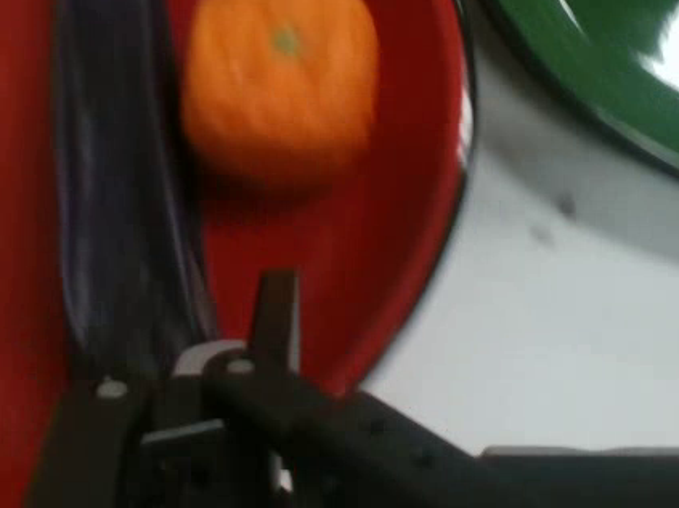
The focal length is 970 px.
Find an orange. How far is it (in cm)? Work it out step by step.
Location: (283, 68)
Edges: (183, 73), (378, 82)
Apparent size = √((378 - 183)² + (82 - 73)²) = 195 px
Physical size ≈ 5.2 cm
Distance from the camera = focal length × physical size / apparent size = 970 × 5.2 / 195 = 25.9 cm
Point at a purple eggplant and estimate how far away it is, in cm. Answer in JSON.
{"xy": [113, 141], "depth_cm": 25.7}
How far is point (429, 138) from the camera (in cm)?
27.1
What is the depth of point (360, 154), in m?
0.273
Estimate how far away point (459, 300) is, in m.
0.284
